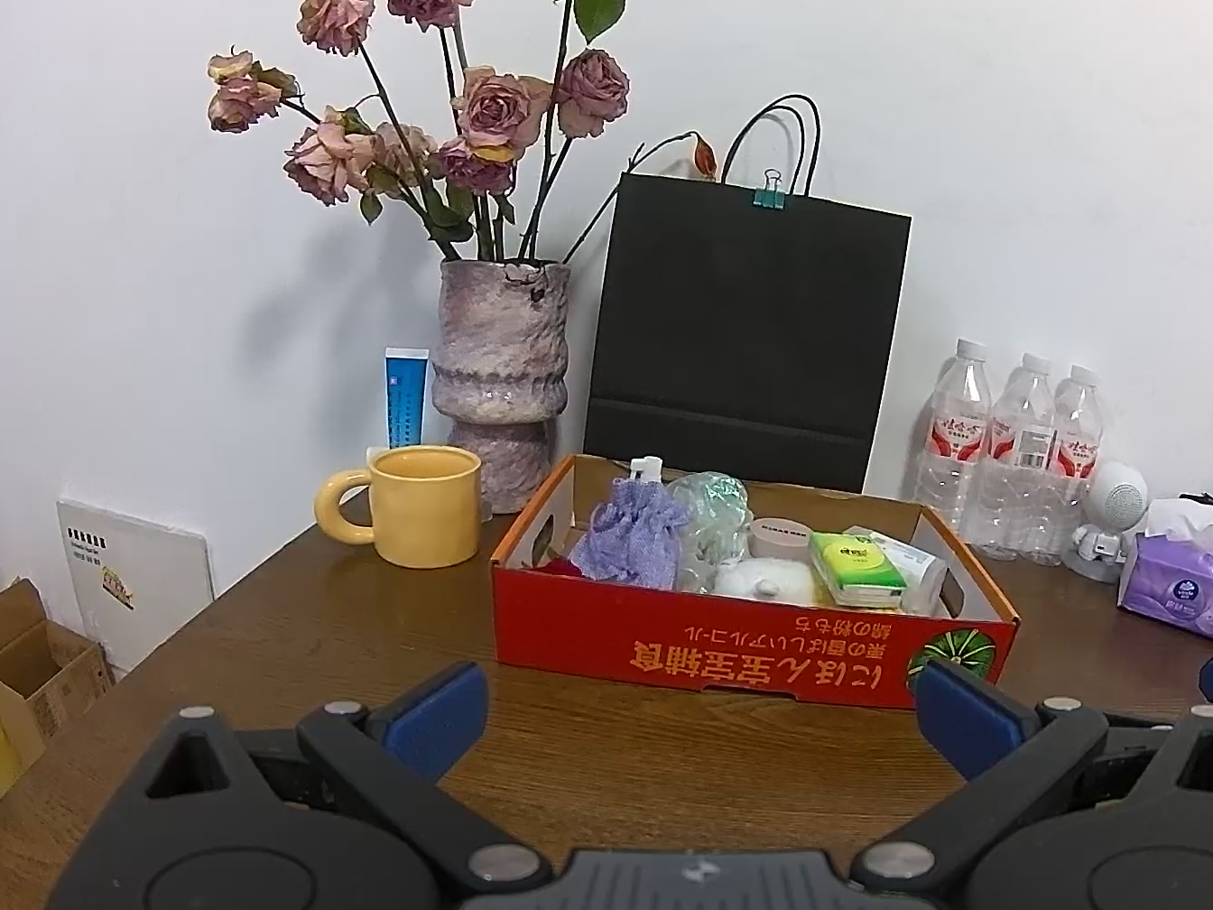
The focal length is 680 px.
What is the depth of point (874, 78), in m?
0.578
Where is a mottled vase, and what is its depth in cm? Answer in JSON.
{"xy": [501, 356], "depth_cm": 56.6}
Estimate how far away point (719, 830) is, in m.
0.299
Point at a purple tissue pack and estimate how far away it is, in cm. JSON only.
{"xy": [1178, 584], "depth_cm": 55.2}
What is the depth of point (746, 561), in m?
0.452
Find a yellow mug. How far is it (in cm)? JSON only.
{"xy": [426, 486], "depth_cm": 48.1}
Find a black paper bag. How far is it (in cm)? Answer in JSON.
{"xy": [742, 351], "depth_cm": 56.3}
